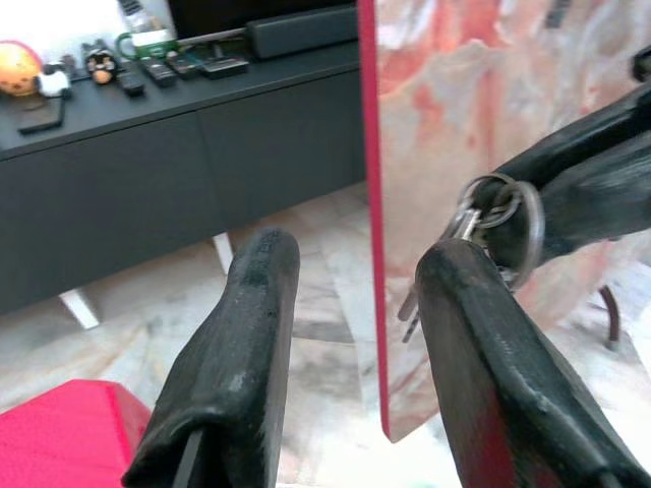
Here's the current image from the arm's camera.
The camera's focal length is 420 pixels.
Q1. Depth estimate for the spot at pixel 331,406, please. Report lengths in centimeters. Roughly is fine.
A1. around 91 cm

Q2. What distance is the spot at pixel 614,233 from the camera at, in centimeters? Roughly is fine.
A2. around 11 cm

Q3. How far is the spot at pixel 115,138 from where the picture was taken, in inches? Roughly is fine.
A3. around 32 in

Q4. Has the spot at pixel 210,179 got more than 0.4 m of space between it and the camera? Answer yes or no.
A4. yes

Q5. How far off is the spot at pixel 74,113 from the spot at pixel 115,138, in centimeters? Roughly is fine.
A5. around 12 cm

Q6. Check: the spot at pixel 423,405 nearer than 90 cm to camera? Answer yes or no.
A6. yes

